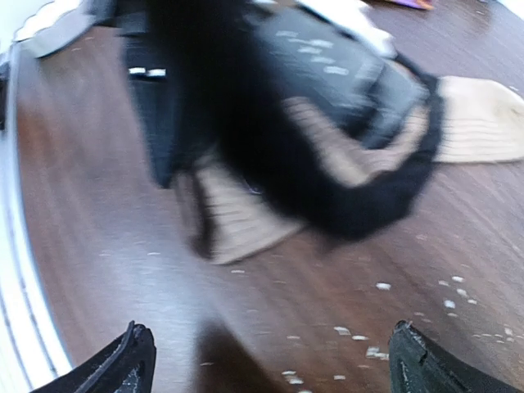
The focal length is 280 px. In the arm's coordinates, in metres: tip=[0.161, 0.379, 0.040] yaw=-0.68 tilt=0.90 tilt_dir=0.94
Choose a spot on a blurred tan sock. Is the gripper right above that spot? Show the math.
Blurred tan sock: at (241, 217)
Where the gripper would land: (275, 340)
Error right in the picture ≈ -0.015 m
Error up in the picture ≈ 0.063 m
Picture right, in the arm's axes = (cos(yaw), sin(yaw)) = (cos(-0.68), sin(-0.68)) = (0.778, -0.629)
Picture up, in the arm's axes = (-sin(yaw), cos(yaw)) = (0.629, 0.778)
Move = error right × picture right + error up × picture up = -0.015 × (0.778, -0.629) + 0.063 × (0.629, 0.778) = (0.028, 0.058) m
New position = tip + move = (0.161, 0.379) + (0.028, 0.058) = (0.189, 0.437) m
Length of the move = √(0.028² + 0.058²) = 0.064 m
Lined up (within 0.02 m)? 0.064 ≥ 0.02, so no
